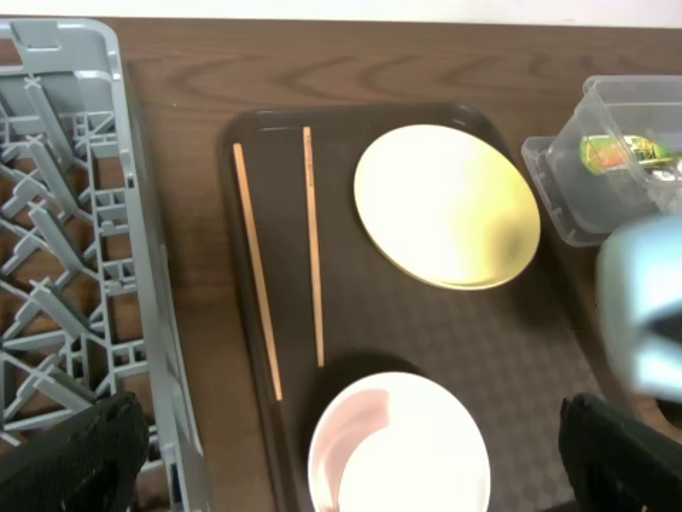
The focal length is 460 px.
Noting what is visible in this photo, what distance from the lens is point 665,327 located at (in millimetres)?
238

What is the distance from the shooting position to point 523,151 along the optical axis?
19.81 inches

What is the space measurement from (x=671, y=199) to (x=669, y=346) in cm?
23.1

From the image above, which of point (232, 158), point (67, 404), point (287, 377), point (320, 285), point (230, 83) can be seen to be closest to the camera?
point (67, 404)

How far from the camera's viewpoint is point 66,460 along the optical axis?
0.245 feet

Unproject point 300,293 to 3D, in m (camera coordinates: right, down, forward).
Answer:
(-0.033, 0.031, 0.381)

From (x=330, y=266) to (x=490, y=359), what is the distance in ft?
0.511

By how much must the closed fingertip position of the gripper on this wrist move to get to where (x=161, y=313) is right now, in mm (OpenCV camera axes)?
(-103, -1, 170)

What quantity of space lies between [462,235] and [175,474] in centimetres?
31.3

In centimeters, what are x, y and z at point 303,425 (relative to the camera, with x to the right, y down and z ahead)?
(-2.7, 12.3, 33.3)

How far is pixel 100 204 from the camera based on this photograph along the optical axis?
0.379 metres

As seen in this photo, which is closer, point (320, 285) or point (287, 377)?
point (287, 377)

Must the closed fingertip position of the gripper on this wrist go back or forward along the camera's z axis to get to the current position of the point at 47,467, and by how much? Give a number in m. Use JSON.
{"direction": "back", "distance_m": 0.024}

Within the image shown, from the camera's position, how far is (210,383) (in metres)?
0.337

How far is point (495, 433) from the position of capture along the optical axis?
0.355 m

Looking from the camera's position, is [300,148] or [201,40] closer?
[300,148]

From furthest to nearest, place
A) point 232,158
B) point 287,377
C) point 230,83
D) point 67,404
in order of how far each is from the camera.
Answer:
point 230,83
point 232,158
point 287,377
point 67,404

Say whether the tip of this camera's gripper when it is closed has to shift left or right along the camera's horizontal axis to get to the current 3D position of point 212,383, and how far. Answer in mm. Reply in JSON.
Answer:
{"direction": "left", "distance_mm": 94}

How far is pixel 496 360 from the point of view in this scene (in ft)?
1.259

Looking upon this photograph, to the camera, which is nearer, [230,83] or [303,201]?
[303,201]

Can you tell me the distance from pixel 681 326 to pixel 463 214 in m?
0.234

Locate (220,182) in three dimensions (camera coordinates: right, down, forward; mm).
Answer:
(-109, -66, 421)

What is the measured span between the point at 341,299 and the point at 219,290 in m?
0.099

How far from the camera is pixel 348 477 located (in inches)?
12.43

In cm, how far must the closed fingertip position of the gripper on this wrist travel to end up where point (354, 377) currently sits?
26.8

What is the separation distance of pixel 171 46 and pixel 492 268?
0.402 meters

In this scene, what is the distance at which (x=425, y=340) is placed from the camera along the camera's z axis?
0.381 meters
